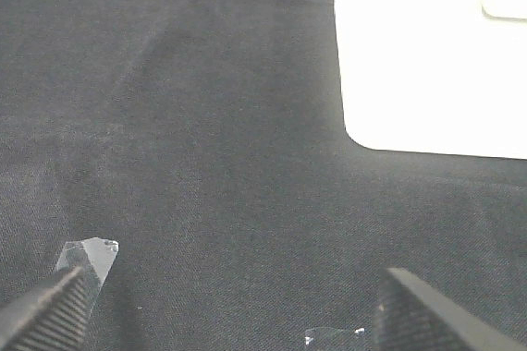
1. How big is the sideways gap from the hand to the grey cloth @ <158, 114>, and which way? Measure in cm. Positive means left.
+7.4
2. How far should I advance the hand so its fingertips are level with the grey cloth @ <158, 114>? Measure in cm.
41.9
